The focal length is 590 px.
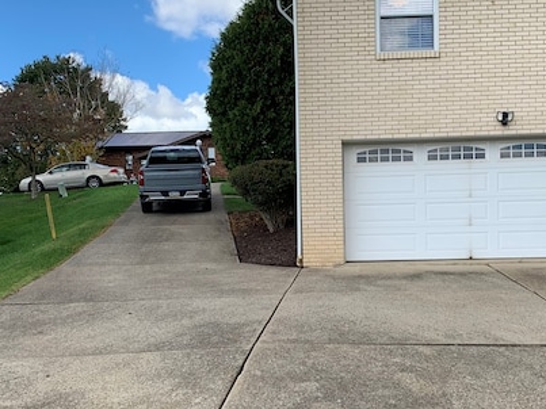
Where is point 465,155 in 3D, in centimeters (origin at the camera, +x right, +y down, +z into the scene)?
(360, -93, 1091)

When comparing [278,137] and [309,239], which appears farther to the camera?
[278,137]

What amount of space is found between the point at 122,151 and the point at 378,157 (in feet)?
120

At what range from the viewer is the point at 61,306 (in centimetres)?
805

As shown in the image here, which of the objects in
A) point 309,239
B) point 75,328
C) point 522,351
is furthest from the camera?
point 309,239

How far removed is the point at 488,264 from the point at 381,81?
3849 millimetres

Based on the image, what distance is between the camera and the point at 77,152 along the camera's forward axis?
131ft

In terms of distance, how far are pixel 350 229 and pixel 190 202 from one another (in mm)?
8847

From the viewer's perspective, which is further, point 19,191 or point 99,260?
point 19,191

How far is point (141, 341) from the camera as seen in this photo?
6.10 metres

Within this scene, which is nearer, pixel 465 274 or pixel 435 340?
pixel 435 340

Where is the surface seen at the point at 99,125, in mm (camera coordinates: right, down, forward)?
(-10965, -4980, 39362)

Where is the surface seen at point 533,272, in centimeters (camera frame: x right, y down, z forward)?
(423, 111, 927)

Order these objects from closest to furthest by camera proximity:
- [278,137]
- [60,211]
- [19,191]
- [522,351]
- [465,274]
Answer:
[522,351] < [465,274] < [278,137] < [60,211] < [19,191]

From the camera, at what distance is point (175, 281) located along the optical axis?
31.7ft

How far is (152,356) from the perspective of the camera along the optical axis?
5.56 meters

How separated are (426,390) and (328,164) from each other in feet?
22.8

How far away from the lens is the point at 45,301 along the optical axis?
27.6 ft

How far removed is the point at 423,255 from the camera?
1095 centimetres

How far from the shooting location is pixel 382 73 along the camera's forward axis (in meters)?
10.9

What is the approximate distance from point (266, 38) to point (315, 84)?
5.08m

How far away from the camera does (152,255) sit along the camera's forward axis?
12250mm

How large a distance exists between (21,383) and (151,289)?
4015mm
